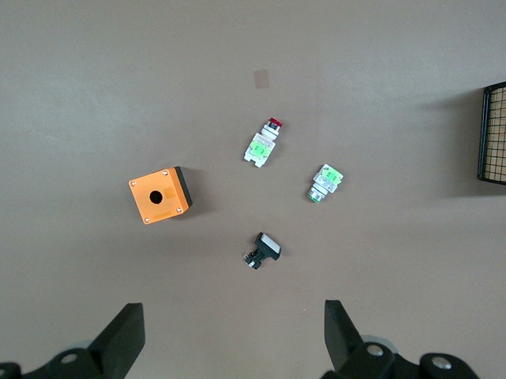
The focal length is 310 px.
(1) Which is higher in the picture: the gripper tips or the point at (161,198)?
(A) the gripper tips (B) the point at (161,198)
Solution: (B)
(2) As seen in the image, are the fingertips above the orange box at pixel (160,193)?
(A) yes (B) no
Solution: (B)
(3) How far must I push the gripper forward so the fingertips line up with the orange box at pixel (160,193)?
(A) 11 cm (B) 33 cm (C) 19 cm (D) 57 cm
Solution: (B)
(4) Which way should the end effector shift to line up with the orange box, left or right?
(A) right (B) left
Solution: (B)
